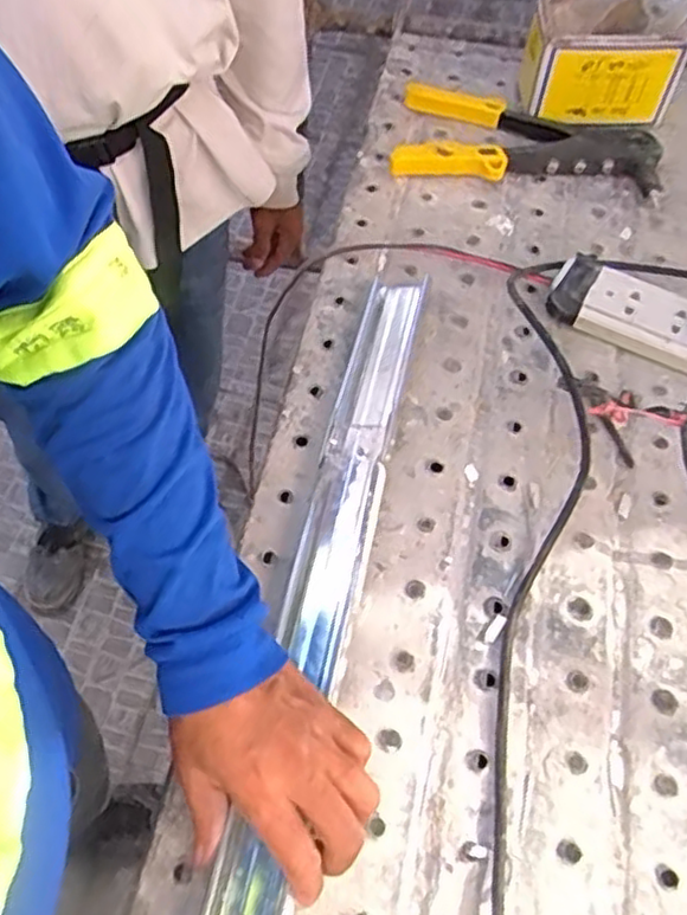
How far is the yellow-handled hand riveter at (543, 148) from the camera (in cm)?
74.9
